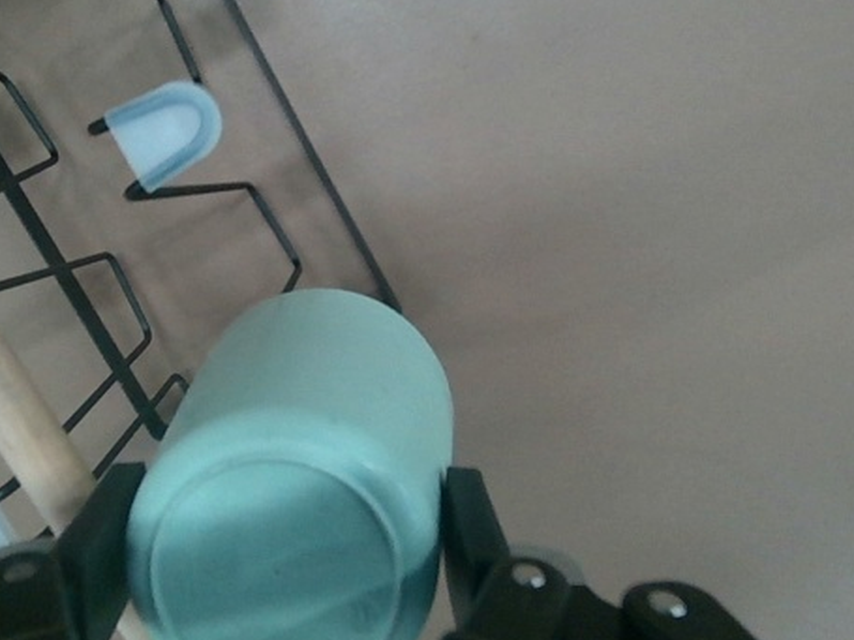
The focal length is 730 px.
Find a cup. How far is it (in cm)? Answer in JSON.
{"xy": [291, 487], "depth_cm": 12.9}
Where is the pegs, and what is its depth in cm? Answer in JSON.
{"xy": [164, 130], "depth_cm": 17.0}
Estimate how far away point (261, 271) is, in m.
0.332
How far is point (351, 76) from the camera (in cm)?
31.1
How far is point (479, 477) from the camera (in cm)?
14.5
